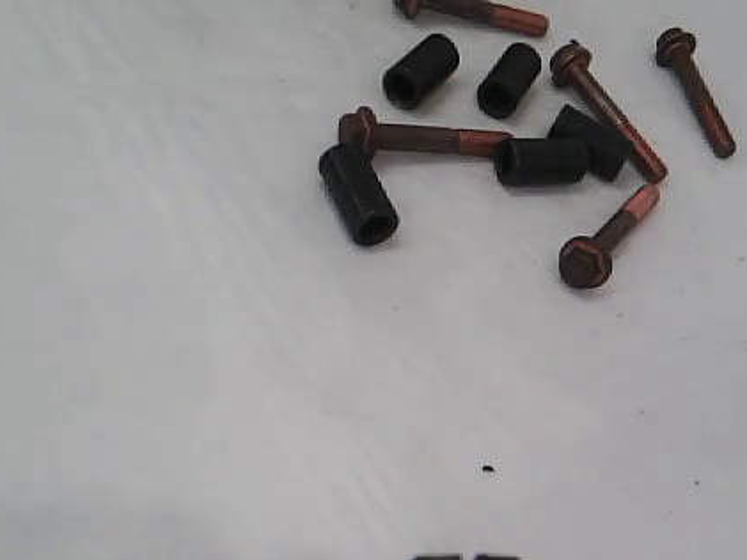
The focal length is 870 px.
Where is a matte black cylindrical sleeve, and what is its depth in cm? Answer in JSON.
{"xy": [359, 195], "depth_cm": 30.5}
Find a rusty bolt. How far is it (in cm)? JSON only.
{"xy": [572, 61], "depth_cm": 38.8}
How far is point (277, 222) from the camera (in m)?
0.31
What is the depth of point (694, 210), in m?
0.39
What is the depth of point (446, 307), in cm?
31.4
